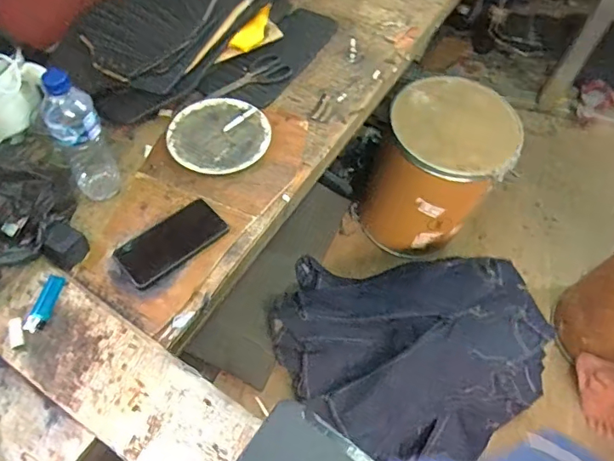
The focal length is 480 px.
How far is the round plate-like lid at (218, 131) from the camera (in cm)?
83.2
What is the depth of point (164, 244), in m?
0.718
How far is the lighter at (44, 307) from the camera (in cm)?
64.6
